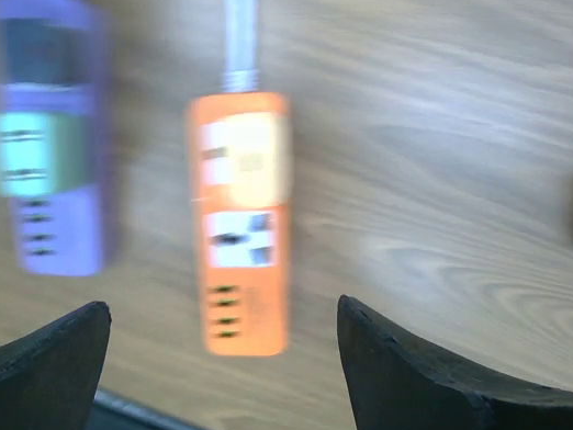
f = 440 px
Question: From the camera's viewpoint, should the purple strip seen at x=64, y=234 be moved right or left to close the sideways gap to the orange power strip seen at x=240, y=223?
Answer: Right.

Question: To widen the gap between the purple strip seen at x=64, y=234 and the orange power strip seen at x=240, y=223 by moving only the purple strip seen at x=64, y=234, should it be shoved right or left in the image?
Answer: Left.

